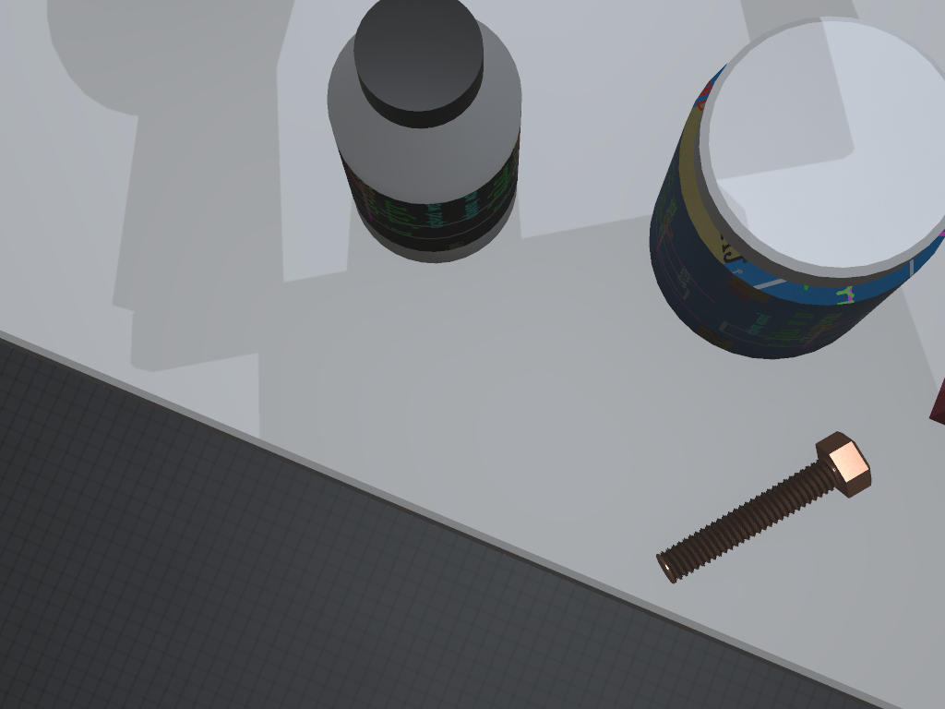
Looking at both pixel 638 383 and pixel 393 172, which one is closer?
pixel 393 172

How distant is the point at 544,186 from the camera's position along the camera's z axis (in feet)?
1.613

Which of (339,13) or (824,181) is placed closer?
(824,181)

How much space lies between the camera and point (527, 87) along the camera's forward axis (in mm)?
497

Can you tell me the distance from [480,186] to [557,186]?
74 mm

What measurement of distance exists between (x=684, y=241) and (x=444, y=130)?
0.232ft

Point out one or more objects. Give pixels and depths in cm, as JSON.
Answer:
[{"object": "bottle", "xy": [427, 127], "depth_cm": 39.1}, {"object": "bolt", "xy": [772, 505], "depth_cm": 46.2}]

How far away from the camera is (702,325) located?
464mm

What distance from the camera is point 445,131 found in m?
0.395

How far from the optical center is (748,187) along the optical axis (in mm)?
384

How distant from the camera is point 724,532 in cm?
46.3

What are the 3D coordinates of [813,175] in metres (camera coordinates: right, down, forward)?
(0.079, -0.042, 0.384)

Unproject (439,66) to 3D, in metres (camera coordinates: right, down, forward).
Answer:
(-0.008, -0.066, 0.380)

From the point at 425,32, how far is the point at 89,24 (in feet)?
0.533

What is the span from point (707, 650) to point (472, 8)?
0.743 metres

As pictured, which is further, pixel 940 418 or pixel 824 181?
pixel 940 418

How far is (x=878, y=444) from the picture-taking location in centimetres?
47.7

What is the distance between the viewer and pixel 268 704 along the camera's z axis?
1152mm
